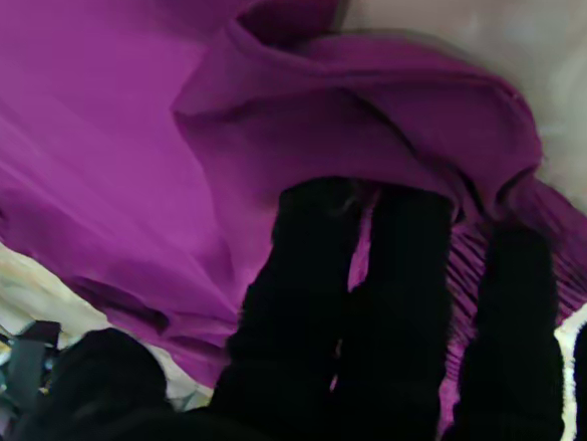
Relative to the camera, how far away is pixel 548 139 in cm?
12.6

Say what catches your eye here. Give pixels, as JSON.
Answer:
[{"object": "gathered fabric", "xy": [100, 100]}]

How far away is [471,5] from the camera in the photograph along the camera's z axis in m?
0.112

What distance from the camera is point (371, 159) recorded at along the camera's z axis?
0.111 meters

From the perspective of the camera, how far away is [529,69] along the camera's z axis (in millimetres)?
115

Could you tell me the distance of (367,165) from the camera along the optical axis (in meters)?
0.111

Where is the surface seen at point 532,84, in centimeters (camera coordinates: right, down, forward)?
(5.3, -3.0, 11.8)

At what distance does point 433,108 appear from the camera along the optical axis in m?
0.104

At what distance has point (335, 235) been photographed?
102 millimetres

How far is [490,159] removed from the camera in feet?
0.349

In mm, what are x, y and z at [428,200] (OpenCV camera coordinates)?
(28, -4, 110)
